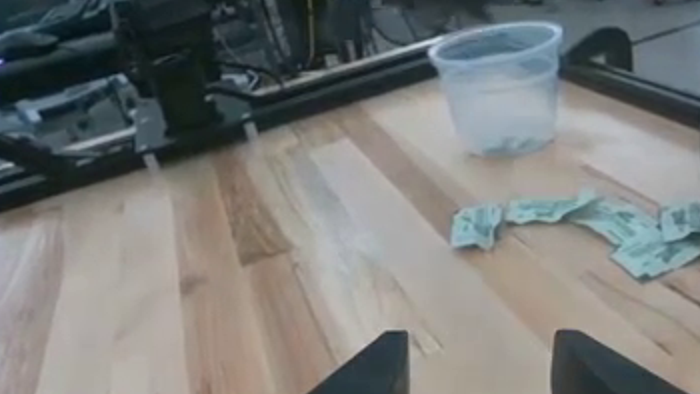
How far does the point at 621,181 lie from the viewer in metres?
0.442

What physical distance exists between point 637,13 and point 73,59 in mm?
3229

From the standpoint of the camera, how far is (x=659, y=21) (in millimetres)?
3329

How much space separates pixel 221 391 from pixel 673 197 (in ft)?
1.000

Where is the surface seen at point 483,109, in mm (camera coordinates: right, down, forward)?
(107, -70, 514)

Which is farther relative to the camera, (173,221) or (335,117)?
(335,117)

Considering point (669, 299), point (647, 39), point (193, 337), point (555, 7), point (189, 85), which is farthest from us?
point (555, 7)

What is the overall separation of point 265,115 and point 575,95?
33.2cm

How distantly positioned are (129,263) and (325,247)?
0.164 m

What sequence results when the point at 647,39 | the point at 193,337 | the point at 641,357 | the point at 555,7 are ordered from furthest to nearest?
the point at 555,7 → the point at 647,39 → the point at 193,337 → the point at 641,357

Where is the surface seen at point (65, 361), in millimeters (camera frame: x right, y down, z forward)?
(-175, 102, 415)

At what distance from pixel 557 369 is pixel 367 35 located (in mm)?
356

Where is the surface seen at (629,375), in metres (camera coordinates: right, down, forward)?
(0.037, 0.024, 0.081)

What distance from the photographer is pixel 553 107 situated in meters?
0.522

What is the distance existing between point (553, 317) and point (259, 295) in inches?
7.55

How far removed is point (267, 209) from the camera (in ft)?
1.793

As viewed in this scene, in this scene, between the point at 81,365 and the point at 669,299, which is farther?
the point at 81,365

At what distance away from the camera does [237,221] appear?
54.1 cm

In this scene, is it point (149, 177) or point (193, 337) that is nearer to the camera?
point (193, 337)

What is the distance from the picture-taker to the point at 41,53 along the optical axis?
117.3 cm

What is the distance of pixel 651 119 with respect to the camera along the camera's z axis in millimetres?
525

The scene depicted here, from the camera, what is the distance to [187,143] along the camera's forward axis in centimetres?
70.6

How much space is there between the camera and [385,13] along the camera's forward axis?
1.625 feet
